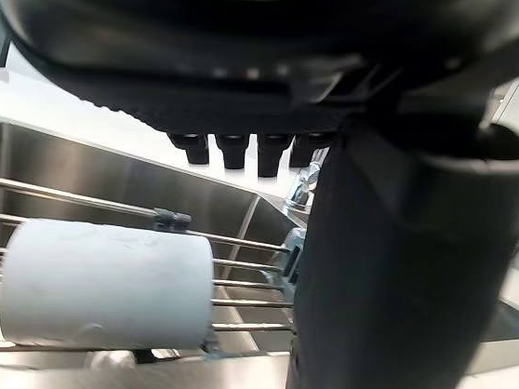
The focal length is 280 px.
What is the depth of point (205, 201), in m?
0.50
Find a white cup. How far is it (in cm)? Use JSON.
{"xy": [106, 283], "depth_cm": 14.9}
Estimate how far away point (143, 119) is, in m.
0.07
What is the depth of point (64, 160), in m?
0.38
